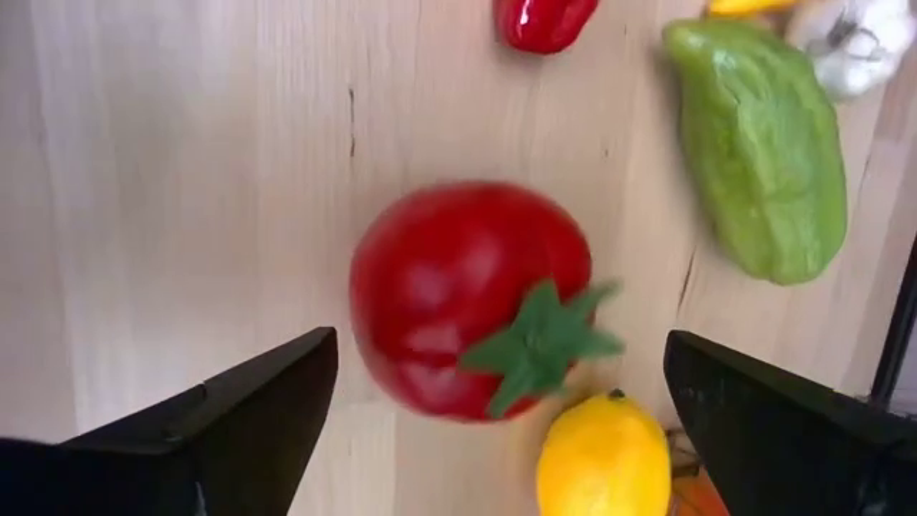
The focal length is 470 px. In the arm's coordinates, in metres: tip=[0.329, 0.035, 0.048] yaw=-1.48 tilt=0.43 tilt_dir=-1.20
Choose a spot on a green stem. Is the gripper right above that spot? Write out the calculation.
Green stem: pixel (538, 341)
Going straight down, the gripper lands at: (496, 336)
Error right in the picture: about 0.011 m
Error up in the picture: about -0.003 m
Picture right, in the arm's axes = (cos(yaw), sin(yaw)) = (cos(-1.48), sin(-1.48)) = (0.091, -0.996)
Picture up, in the arm's axes = (-sin(yaw), cos(yaw)) = (0.996, 0.091)
Move = error right * picture right + error up * picture up = 0.011 * (0.091, -0.996) + (-0.003) * (0.996, 0.091) = (-0.002, -0.011) m
New position = tip + move = (0.329, 0.035) + (-0.002, -0.011) = (0.327, 0.024) m
Length of the move = sqrt((-0.002)^2 + (-0.011)^2) = 0.011 m
Lined up (within 0.02 m)? 0.011 < 0.02, so yes
